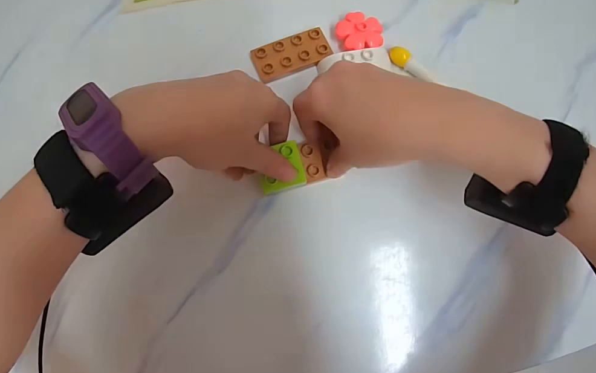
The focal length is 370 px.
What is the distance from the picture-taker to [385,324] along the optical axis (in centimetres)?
27.5

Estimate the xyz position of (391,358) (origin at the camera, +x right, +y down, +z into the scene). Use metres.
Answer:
(0.077, 0.137, 0.271)

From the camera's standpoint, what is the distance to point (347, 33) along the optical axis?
0.295 m

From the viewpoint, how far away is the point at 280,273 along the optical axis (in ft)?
0.923

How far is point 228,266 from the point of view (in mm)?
281

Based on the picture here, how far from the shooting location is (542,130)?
164 millimetres

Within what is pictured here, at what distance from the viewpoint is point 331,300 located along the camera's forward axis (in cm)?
27.8

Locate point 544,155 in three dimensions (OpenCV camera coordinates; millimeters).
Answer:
(125, -20, 159)

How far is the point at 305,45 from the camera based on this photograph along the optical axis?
297 mm

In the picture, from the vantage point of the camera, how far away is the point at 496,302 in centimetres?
28.0

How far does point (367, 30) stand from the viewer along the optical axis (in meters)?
0.295

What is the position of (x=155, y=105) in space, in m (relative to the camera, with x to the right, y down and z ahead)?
(-0.072, -0.043, 0.179)
